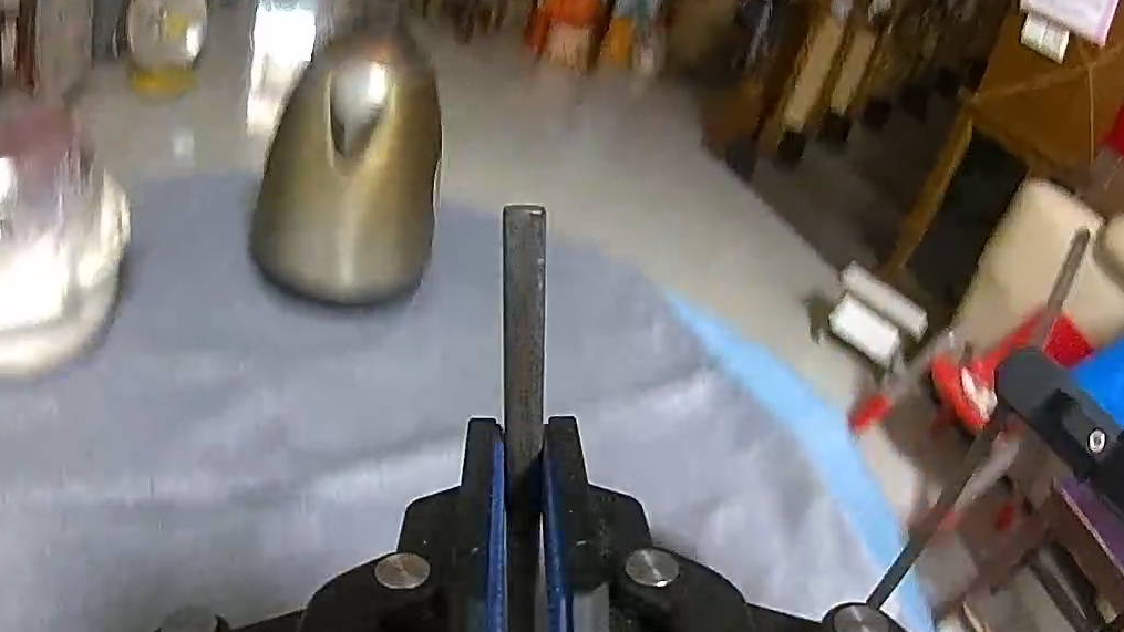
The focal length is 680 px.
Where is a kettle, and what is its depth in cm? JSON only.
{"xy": [352, 196], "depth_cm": 52.5}
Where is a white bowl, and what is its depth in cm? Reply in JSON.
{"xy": [8, 268], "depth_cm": 35.0}
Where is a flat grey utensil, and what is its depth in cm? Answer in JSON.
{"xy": [524, 312], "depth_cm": 11.7}
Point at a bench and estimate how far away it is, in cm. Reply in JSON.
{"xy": [69, 500], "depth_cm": 30.1}
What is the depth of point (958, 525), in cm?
129.5
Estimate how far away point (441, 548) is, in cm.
8.1
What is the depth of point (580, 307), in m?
0.620
